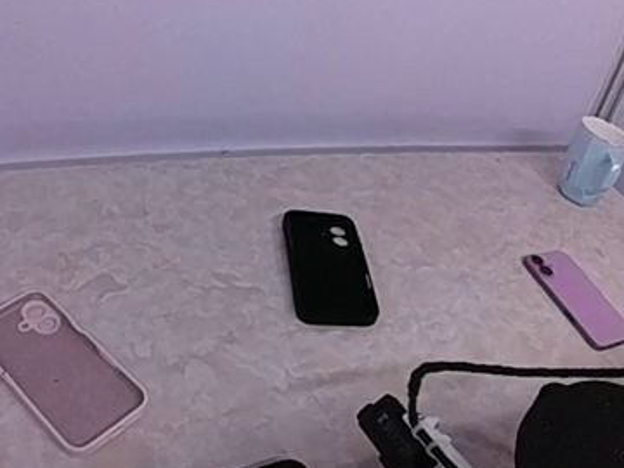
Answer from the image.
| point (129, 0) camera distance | 57.9 cm |
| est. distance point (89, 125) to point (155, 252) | 19.4 cm |
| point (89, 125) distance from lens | 65.0 cm |
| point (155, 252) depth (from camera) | 56.1 cm |
